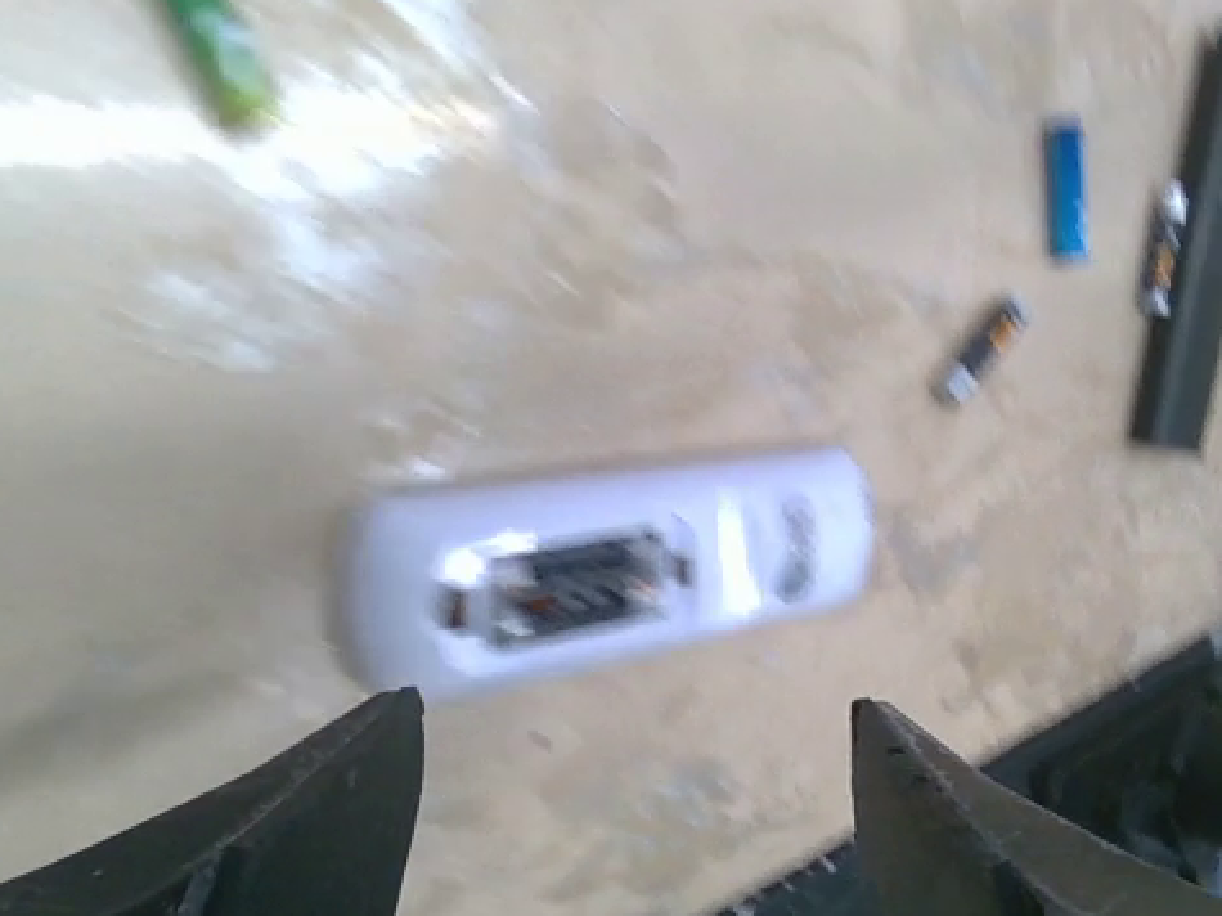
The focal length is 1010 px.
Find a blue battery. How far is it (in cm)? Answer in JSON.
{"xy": [1063, 137], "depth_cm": 31.3}
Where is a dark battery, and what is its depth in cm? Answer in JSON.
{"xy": [1007, 322], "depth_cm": 31.0}
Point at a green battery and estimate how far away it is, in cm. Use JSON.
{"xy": [217, 34], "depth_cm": 17.1}
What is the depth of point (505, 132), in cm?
21.4
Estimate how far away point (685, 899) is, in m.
0.284
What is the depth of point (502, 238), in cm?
21.8
